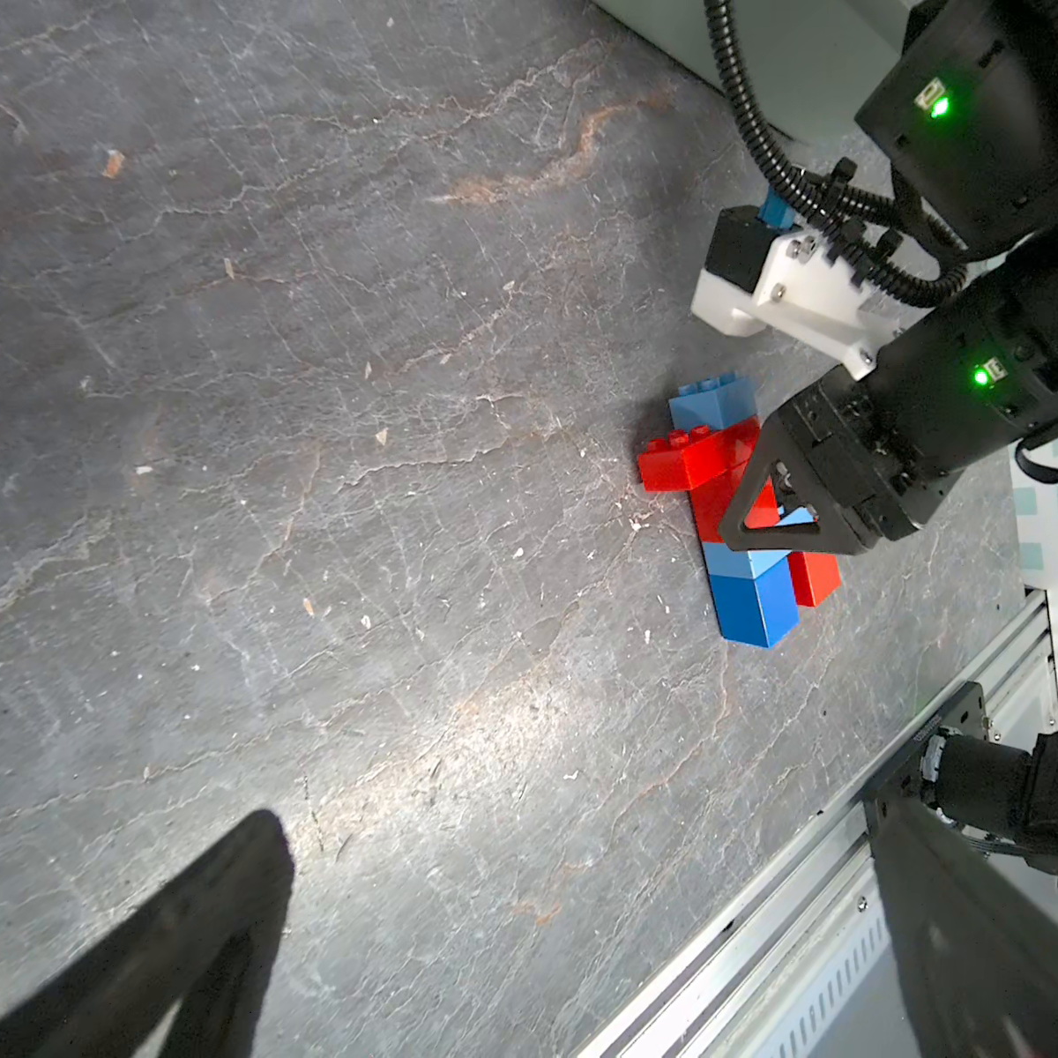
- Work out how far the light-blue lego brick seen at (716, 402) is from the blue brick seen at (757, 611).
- 10.9cm
